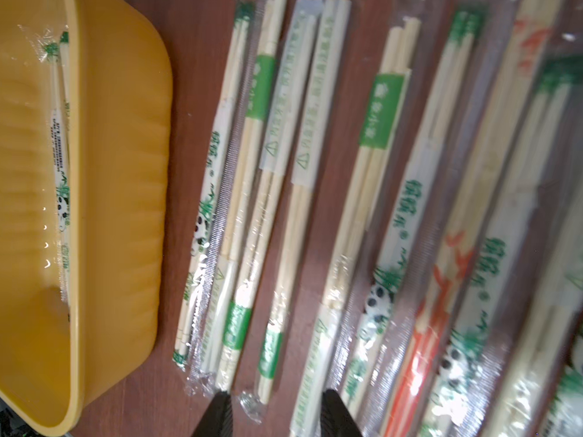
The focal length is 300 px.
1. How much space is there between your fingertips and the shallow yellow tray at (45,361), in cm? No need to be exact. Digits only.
23
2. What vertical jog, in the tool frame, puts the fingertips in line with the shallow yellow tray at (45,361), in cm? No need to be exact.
9 down
